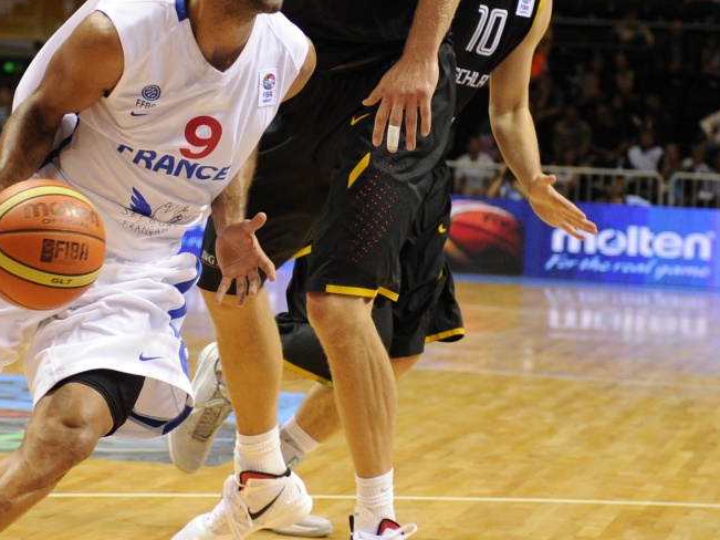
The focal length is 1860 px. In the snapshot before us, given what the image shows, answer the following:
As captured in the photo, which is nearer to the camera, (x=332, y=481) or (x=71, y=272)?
(x=71, y=272)

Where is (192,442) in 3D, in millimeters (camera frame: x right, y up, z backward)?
(-496, -509, -5535)

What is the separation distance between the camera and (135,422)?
4087 millimetres

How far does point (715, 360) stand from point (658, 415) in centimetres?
309

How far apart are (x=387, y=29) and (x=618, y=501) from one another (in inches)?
88.8

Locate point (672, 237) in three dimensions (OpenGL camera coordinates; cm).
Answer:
(336, 36, -2023)

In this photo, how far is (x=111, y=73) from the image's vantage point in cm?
404

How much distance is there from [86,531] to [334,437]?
240 centimetres

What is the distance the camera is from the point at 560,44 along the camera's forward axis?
80.6 feet

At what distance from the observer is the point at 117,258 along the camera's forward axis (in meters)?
4.15

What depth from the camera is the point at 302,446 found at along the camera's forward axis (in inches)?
220

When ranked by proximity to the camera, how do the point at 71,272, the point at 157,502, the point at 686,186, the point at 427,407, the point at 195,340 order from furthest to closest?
the point at 686,186, the point at 195,340, the point at 427,407, the point at 157,502, the point at 71,272

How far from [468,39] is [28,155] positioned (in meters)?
1.87

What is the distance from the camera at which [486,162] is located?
847 inches

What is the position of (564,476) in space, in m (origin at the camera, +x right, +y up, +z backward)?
(0.75, -0.75, -6.91)

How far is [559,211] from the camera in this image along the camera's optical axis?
5.64m

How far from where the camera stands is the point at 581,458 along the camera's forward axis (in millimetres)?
7410

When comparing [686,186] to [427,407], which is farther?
[686,186]

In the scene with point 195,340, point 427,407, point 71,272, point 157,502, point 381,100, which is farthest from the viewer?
point 195,340

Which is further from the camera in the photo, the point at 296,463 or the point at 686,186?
the point at 686,186

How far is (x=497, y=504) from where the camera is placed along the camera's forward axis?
6.24 meters

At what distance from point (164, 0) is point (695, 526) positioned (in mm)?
2729

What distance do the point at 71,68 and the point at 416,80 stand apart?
33.8 inches
